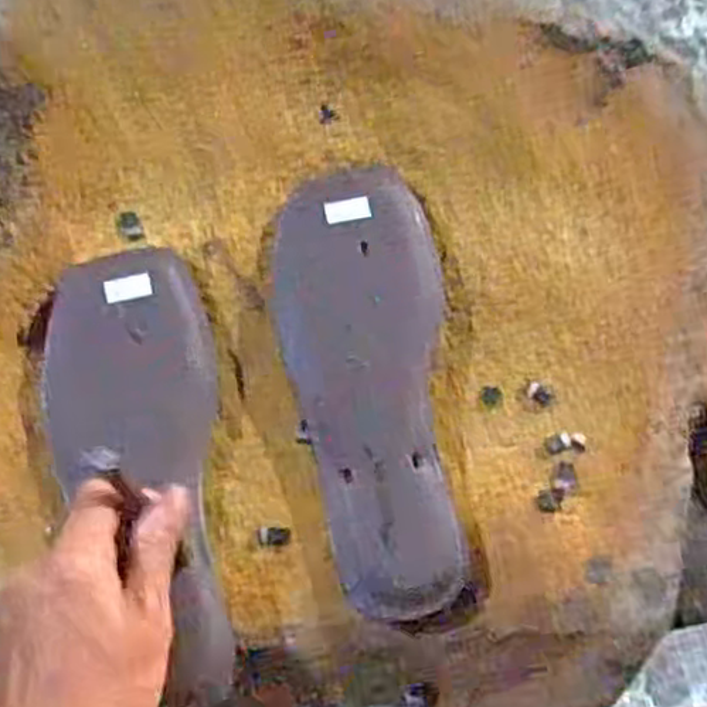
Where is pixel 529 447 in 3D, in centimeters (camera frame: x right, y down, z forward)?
(9.4, 5.0, 52.1)

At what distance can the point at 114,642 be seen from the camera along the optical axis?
39.0cm

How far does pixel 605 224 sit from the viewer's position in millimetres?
550

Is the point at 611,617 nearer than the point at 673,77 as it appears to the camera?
Yes

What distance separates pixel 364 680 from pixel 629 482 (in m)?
0.17

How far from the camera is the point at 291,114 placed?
55.1 centimetres

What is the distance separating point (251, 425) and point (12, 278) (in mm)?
154

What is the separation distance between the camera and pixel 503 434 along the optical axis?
0.52m

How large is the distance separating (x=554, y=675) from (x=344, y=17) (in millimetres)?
379

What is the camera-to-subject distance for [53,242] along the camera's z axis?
1.693 feet

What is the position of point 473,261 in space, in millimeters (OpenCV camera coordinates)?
(68, -53, 547)

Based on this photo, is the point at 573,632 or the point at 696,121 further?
the point at 696,121

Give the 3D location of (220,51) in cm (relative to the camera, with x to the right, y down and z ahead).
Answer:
(-7.8, -17.6, 54.5)

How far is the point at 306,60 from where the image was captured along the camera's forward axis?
553 millimetres

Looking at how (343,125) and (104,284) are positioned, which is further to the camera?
(343,125)

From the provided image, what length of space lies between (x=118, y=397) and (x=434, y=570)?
18.7 cm

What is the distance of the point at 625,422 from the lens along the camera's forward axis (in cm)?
52.4

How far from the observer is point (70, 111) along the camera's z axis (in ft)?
1.71

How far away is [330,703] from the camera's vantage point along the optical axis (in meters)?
0.49

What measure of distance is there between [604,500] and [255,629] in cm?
19.4

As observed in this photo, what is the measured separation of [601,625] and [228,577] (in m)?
0.19
